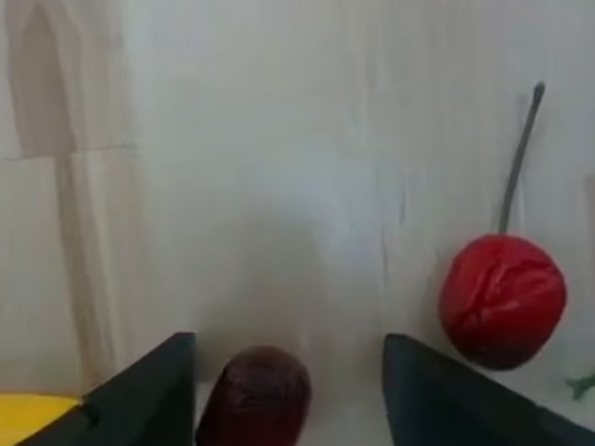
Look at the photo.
Question: depth from camera for point (x=363, y=278)
Report lengths in millimetres. Write numbers in words.
Answer: one hundred thirteen millimetres

Question: Range to point (x=268, y=278)? Report lengths in millimetres. Write numbers in words.
Answer: one hundred eleven millimetres

Question: How far is point (x=277, y=151) from me, looking through this camera? Report lengths in millimetres. Write numbers in words.
Answer: one hundred thirteen millimetres

Question: What's the z-distance of point (x=88, y=263) from the camera? Report lengths in millimetres. Write numbers in words.
Answer: one hundred eight millimetres

Question: Depth estimate for point (x=146, y=266), please. Report lengths in millimetres. Write numbers in words.
Answer: one hundred nine millimetres

Question: If I'm looking through this camera, how far away is point (x=408, y=292)? Report lengths in millimetres. Write numbers in words.
Answer: one hundred thirteen millimetres

Question: what depth is point (x=359, y=90) at
Report lengths in millimetres. Write numbers in words.
Answer: one hundred sixteen millimetres

